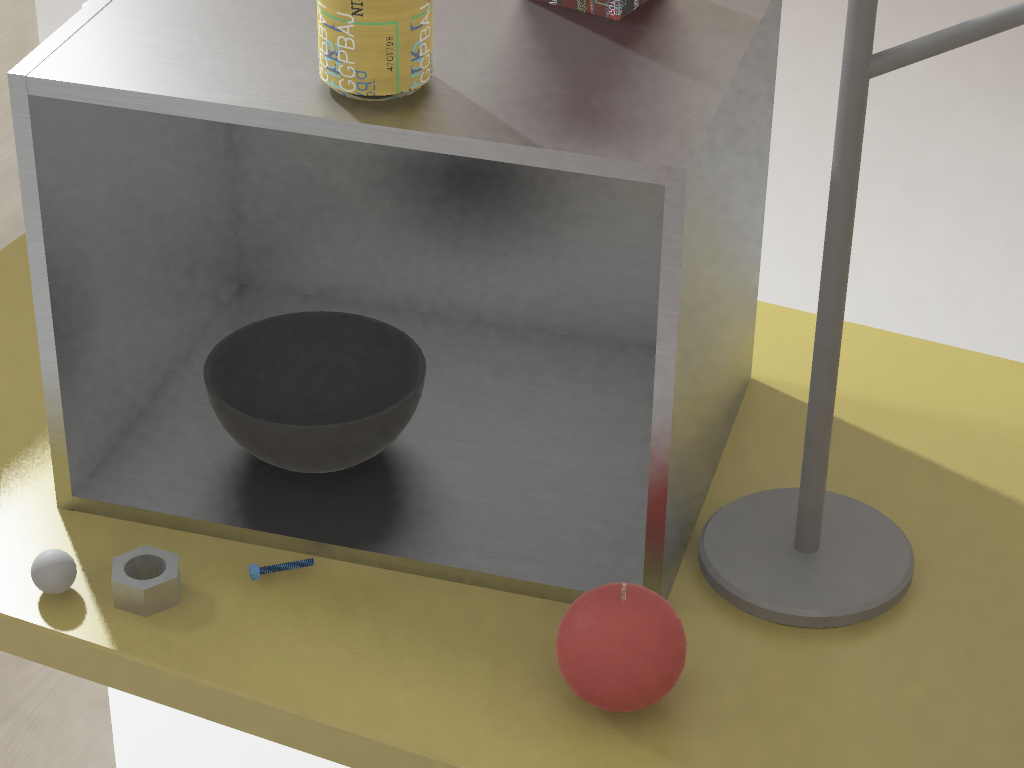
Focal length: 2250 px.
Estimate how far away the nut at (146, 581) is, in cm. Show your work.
Actual span ≈ 4.0 cm
Endpoints: (111, 581), (180, 581)
Span in the image = 180 - 111 = 69 px
Distance = focal length * actual span / span in the image = 2250 * 4.0 / 69 = 130.4 cm
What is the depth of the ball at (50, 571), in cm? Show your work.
Actual span ≈ 2.6 cm
Endpoints: (31, 571), (76, 571)
Span in the image = 76 - 31 = 45 px
Distance = focal length * actual span / span in the image = 2250 * 2.6 / 45 = 130.0 cm
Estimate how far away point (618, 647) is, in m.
1.22
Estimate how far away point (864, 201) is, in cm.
352.8
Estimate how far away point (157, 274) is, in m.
1.48
